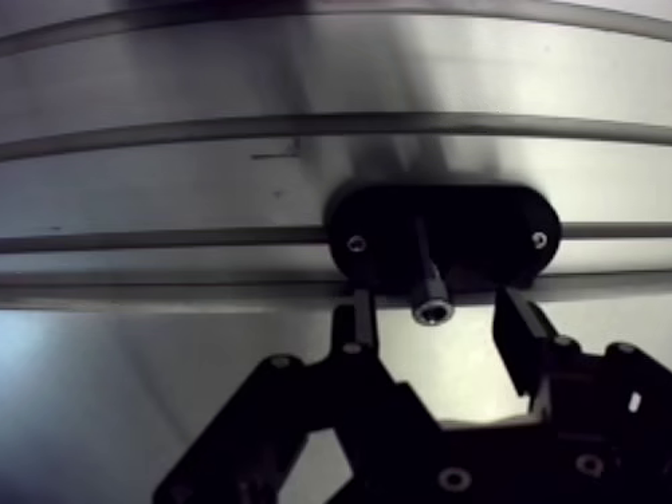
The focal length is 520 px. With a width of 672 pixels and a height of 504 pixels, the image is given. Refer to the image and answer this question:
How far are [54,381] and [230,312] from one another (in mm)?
125

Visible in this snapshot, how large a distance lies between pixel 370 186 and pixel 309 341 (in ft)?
0.26

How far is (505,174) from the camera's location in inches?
8.39

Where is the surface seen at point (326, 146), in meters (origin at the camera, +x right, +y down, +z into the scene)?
(-0.004, -0.043, 0.208)

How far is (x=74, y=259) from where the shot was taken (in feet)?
0.77

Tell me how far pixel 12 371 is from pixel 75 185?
132mm

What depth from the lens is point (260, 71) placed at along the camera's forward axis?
7.57 inches

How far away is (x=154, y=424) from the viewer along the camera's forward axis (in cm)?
27.3

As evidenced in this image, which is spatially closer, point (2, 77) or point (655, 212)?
point (2, 77)

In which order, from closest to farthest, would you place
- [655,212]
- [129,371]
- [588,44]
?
[588,44] → [655,212] → [129,371]

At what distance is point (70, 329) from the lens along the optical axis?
0.24 m

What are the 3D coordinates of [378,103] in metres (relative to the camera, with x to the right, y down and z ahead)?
(0.017, -0.059, 0.198)

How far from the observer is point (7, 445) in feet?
0.95

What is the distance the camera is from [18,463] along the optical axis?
30.0 cm

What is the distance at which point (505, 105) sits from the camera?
0.20 metres

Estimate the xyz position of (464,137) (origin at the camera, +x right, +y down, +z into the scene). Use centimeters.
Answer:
(5.3, -4.8, 20.5)

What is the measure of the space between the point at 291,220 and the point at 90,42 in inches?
4.64

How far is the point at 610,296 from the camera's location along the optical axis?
0.755 feet

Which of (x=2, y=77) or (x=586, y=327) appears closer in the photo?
(x=2, y=77)

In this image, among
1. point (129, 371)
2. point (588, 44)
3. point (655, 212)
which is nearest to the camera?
point (588, 44)

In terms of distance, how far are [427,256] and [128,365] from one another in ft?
0.54

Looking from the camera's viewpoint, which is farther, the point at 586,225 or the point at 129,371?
the point at 129,371

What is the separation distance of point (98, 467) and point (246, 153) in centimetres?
23.7
